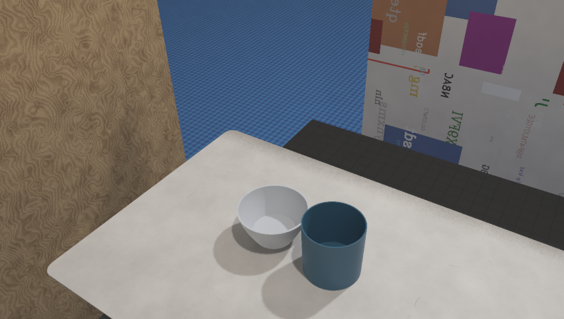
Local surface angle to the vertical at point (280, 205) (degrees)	25
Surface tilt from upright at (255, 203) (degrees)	22
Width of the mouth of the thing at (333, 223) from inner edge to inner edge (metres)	0.067
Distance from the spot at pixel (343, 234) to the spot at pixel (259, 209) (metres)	0.112
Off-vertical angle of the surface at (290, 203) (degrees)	23
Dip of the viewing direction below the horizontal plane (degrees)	37
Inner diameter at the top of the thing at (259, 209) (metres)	0.082
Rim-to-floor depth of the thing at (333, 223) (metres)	0.062
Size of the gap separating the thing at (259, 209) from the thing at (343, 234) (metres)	0.007
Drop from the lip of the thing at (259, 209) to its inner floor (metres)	0.036
